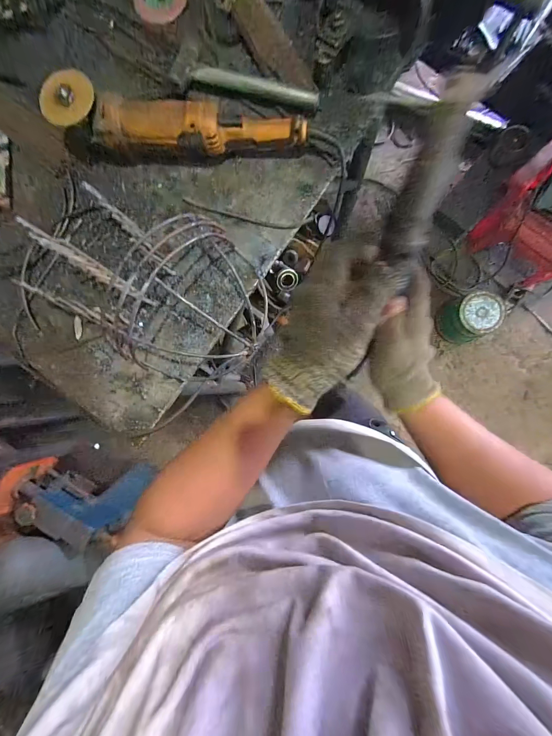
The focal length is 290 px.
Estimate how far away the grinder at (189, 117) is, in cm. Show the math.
Opposite edges: (40, 88), (305, 144)
Actual size: about 41.0 cm
Size in pixels = sqrt((305 - 40)^2 + (144 - 88)^2) = 271 px
Distance from the camera = focal length * actual size / size in pixels = 290 * 41.0 / 271 = 43.9 cm
